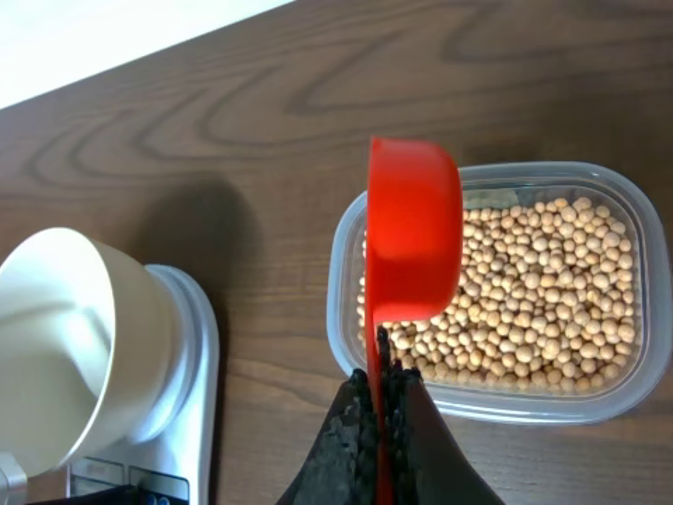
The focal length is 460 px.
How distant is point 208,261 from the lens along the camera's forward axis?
1.319ft

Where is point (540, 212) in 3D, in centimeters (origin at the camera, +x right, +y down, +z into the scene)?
(10.5, -2.1, 22.7)

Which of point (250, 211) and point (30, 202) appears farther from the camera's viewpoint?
point (30, 202)

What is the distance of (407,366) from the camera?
23.8 cm

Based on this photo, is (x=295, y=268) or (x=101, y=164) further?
(x=101, y=164)

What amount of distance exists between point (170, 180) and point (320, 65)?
18.2 centimetres

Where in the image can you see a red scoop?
(414,223)

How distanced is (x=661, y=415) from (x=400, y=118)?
248mm

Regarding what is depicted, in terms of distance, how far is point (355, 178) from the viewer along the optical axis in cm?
34.5

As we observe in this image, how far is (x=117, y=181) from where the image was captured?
1.604ft

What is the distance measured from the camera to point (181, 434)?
1.151 feet

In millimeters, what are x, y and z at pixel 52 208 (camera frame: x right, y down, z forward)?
(-322, -50, 538)

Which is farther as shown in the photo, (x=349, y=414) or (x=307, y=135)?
(x=307, y=135)

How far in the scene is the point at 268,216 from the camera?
1.244ft

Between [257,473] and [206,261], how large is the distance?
17.6cm

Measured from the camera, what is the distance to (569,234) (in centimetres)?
21.6

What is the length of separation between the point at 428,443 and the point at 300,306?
0.933 ft

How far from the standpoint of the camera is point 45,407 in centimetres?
37.2
